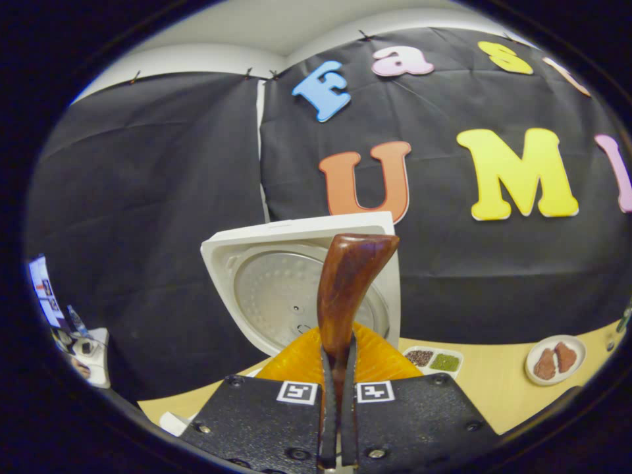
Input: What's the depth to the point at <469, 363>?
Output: about 0.309 m
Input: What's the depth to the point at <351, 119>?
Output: about 0.646 m
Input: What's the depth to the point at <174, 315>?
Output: about 0.686 m
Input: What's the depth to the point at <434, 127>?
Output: about 0.483 m
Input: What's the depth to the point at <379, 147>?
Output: about 0.595 m
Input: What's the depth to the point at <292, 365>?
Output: about 0.086 m
